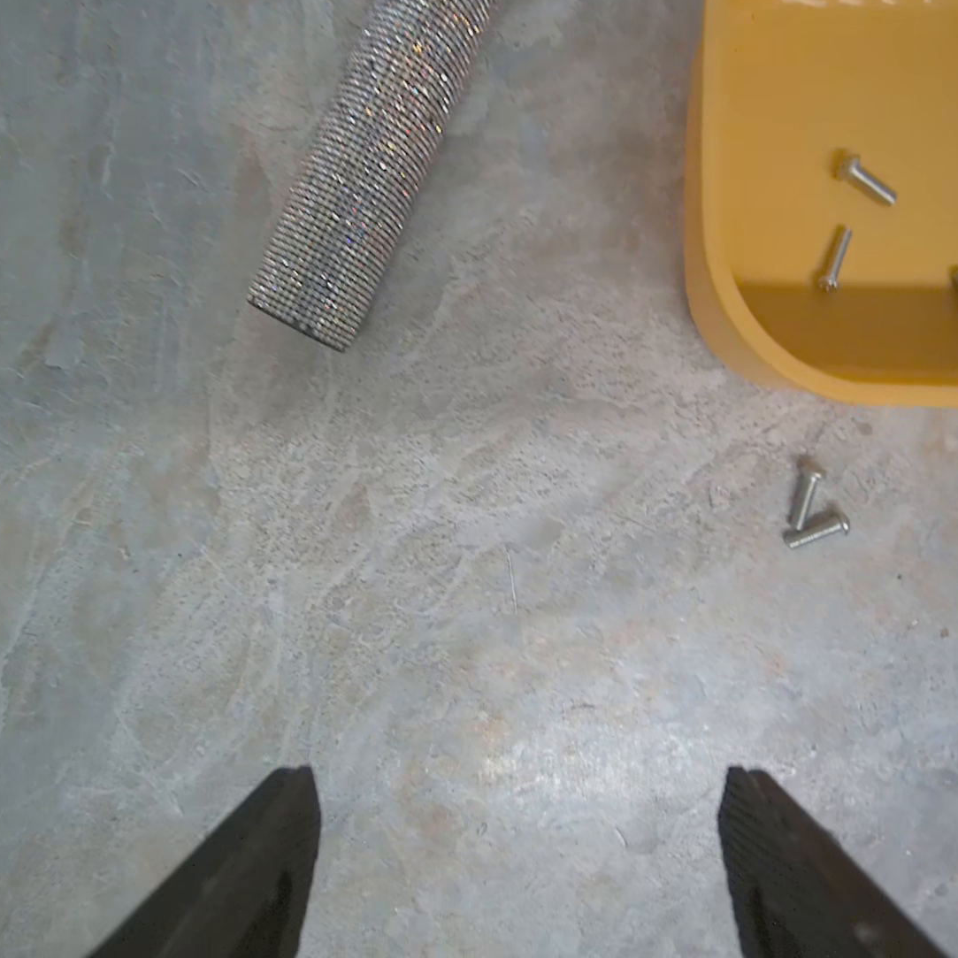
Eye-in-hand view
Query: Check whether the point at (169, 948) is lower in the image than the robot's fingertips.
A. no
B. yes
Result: B
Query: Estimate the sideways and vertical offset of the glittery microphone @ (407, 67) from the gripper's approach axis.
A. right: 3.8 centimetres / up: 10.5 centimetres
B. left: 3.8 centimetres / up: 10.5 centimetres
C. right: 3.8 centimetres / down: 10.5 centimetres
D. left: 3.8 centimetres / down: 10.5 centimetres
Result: B
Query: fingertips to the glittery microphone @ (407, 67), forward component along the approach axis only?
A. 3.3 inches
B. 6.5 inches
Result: B
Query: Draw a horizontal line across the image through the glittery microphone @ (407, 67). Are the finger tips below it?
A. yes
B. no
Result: A
